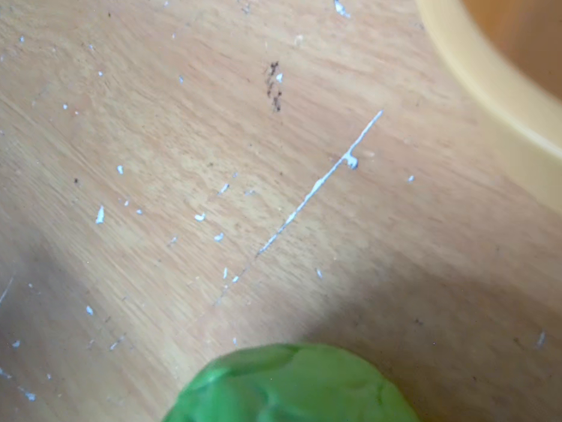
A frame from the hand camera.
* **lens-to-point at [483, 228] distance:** 4.5 inches
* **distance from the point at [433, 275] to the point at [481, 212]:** 0.8 inches
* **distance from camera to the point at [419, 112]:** 5.1 inches
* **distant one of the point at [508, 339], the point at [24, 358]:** the point at [24, 358]
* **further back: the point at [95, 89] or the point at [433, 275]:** the point at [95, 89]
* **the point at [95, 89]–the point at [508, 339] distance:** 7.8 inches
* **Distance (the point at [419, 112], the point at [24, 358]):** 7.6 inches
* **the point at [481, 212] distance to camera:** 4.5 inches
